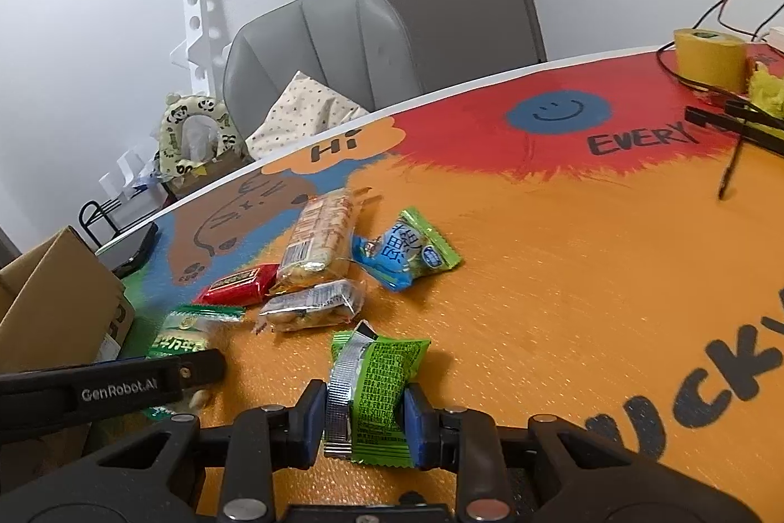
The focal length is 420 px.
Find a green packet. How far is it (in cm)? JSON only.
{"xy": [391, 361], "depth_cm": 13.5}
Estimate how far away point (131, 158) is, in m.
1.756
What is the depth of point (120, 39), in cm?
137.4
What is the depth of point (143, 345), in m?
0.279
